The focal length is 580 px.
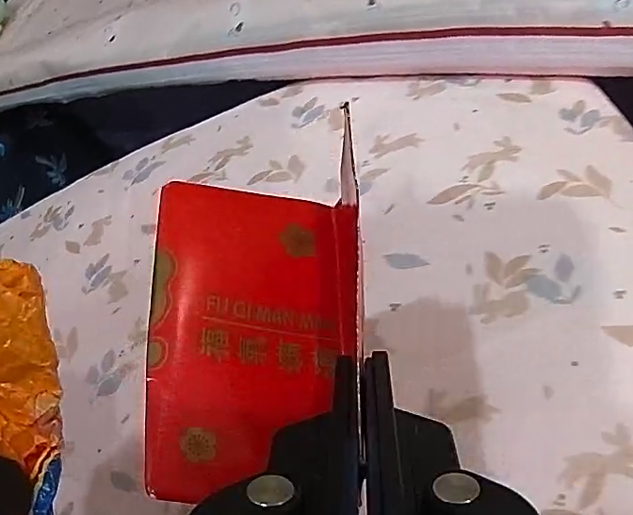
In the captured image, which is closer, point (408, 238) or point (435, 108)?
point (408, 238)

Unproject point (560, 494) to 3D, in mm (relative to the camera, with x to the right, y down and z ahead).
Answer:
(79, 79, 170)

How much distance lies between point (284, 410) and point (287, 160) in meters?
0.227

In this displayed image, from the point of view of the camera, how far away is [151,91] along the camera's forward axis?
1.470ft

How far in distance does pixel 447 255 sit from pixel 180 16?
0.301 meters

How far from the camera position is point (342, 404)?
0.101 meters

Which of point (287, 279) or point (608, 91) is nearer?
point (287, 279)

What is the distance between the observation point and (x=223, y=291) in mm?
124

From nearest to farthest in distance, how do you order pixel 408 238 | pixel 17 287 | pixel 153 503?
1. pixel 17 287
2. pixel 153 503
3. pixel 408 238

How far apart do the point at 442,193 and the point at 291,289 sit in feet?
0.537

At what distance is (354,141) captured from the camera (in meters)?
0.321

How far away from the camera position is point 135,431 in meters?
0.258

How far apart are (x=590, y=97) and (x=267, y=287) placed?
234 millimetres

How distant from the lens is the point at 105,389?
28.1 centimetres

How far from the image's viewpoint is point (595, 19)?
0.259 m

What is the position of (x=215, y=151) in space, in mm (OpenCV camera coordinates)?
(-65, -67, 364)

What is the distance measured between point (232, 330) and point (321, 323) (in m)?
0.019

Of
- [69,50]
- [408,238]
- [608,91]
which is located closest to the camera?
[408,238]

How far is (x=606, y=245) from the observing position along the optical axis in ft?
0.710

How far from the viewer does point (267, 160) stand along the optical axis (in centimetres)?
33.7

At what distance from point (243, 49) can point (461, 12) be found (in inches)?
6.03

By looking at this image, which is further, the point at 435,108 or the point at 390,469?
the point at 435,108

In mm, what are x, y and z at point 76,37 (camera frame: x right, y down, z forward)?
(-231, -205, 494)
